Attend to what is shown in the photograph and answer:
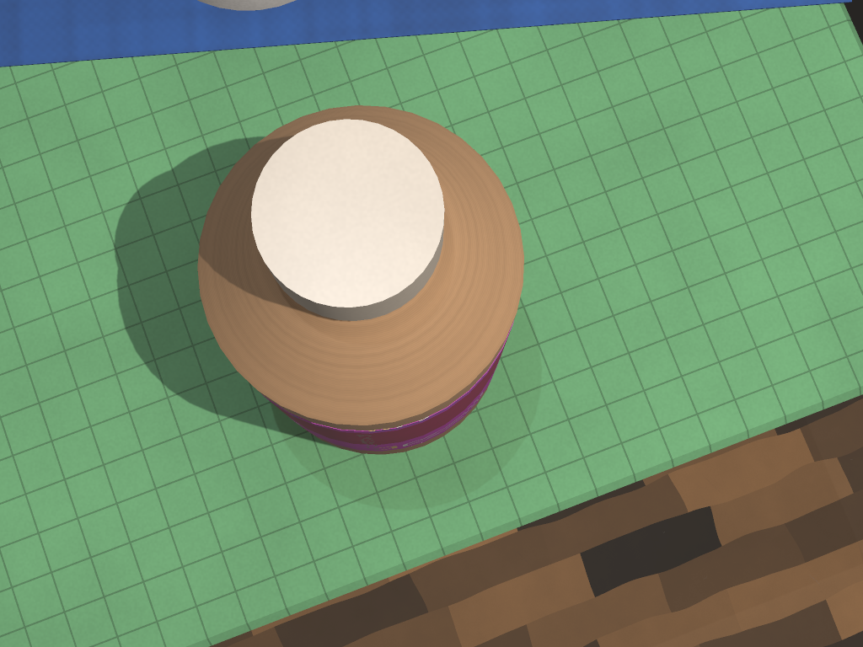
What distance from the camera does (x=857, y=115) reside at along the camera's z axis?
341 mm

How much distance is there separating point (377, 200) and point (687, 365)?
5.71 inches

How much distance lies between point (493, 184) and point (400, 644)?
31.01 inches

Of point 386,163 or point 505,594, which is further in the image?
point 505,594

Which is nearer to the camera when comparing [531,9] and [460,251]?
[460,251]

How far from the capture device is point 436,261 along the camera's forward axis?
8.56 inches

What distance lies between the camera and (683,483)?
1.005 meters

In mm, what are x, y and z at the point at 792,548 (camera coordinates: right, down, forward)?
(269, 168, 998)

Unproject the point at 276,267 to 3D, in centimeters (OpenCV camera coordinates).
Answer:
(-2.4, -0.9, 20.6)

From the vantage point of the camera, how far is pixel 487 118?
34.1 centimetres

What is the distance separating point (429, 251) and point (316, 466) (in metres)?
0.132

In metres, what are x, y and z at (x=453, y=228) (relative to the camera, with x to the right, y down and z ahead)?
(0.004, -0.016, 0.227)

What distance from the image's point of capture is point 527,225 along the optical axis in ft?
1.103

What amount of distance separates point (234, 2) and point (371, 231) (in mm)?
154

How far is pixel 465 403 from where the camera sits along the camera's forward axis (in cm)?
27.9

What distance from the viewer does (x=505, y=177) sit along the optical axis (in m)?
0.338

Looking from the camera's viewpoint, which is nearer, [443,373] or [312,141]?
[312,141]

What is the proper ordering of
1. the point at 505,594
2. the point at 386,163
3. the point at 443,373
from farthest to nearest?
1. the point at 505,594
2. the point at 443,373
3. the point at 386,163

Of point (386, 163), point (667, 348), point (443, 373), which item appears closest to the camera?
point (386, 163)

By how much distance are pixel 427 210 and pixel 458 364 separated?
0.128ft

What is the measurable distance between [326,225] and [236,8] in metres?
0.155

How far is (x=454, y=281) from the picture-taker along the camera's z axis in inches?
8.96

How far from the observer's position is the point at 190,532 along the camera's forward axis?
12.77 inches
